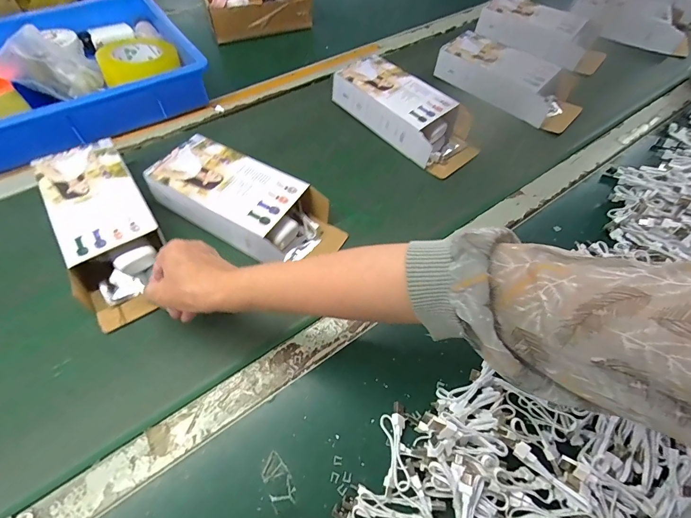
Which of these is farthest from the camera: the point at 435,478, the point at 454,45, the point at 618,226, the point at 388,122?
the point at 454,45

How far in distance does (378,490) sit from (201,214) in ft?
1.180

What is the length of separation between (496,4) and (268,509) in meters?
0.920

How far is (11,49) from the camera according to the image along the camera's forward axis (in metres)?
0.548

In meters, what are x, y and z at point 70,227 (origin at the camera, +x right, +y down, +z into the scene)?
(-0.314, -0.036, 0.413)

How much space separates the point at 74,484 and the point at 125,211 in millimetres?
276

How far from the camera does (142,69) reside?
61.2cm

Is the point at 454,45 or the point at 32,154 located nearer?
the point at 32,154

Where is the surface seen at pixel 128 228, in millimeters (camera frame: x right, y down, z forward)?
(-249, -36, 415)

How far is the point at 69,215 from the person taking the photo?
42.1 centimetres

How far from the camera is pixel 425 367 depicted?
0.382 m

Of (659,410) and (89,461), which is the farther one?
(89,461)

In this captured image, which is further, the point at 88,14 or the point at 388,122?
the point at 88,14

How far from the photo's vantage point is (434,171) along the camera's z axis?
0.551 metres

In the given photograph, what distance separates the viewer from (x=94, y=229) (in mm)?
412

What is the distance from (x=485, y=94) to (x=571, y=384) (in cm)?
57.3

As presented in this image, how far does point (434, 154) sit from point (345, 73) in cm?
20.2

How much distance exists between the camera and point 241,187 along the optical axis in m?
0.458

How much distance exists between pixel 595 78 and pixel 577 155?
26.1 centimetres

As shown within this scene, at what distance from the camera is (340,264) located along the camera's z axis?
0.290 m

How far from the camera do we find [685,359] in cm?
17.5

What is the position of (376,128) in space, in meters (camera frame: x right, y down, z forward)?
(0.050, -0.213, 0.591)

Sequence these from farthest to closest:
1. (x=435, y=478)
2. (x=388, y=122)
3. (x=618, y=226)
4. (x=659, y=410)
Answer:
(x=388, y=122), (x=618, y=226), (x=435, y=478), (x=659, y=410)
